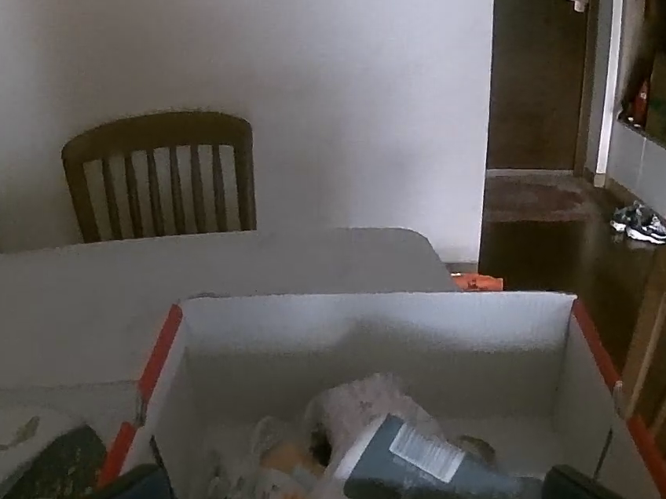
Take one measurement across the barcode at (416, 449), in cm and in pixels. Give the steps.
True size: about 3.3 cm
Endpoints: (394, 438), (457, 469)
Apparent size = sqrt((457 - 394)^2 + (469 - 438)^2) = 70 px
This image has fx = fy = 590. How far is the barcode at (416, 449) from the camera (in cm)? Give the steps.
Distance = focal length * true size / apparent size = 590 * 3.3 / 70 = 27.8 cm
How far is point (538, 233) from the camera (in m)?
2.513
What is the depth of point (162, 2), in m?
1.080
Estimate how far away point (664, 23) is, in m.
2.303
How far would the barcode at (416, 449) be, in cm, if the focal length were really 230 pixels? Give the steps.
Distance = focal length * true size / apparent size = 230 * 3.3 / 70 = 10.8 cm
